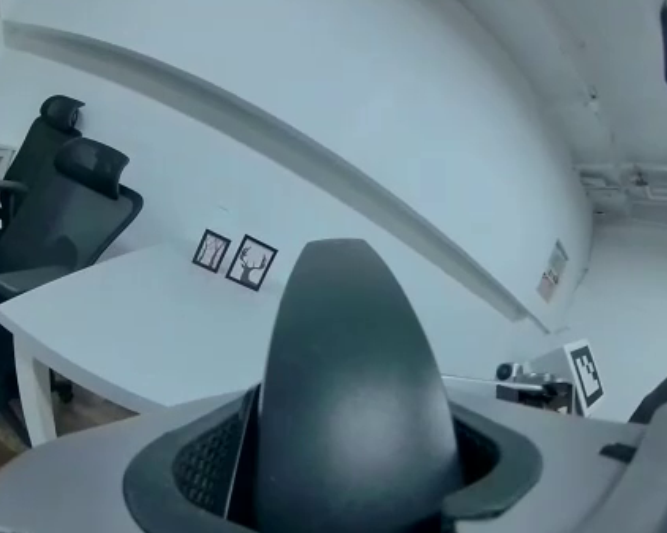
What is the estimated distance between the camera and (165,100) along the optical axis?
0.96 m

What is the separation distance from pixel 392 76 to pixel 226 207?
3.784ft

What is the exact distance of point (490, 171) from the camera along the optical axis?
4.635ft

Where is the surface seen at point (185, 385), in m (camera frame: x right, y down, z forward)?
(-0.251, 0.197, 0.338)

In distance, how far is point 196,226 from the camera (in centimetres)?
112.8

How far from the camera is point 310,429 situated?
2.66 inches

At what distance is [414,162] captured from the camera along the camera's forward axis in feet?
4.06

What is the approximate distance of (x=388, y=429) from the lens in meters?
0.07

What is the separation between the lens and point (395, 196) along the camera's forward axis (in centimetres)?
124.7

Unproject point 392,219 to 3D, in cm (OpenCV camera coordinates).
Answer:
(35.9, -29.1, 141.4)

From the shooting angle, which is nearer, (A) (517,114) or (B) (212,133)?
(B) (212,133)

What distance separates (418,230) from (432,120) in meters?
0.67

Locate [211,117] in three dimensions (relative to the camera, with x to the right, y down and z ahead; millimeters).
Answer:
(-626, -767, 1047)

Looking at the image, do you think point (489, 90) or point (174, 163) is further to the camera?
point (489, 90)

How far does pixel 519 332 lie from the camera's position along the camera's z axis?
2047 mm

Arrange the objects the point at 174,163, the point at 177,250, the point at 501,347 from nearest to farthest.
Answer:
1. the point at 177,250
2. the point at 174,163
3. the point at 501,347

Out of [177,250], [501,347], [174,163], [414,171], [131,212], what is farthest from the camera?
[501,347]

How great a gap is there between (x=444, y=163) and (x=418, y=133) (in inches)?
9.62

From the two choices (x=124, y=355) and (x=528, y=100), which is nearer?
(x=124, y=355)

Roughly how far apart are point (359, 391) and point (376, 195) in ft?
4.55

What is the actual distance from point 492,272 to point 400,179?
1015mm

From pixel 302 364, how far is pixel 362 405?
1.06 inches

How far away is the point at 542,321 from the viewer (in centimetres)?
196.4
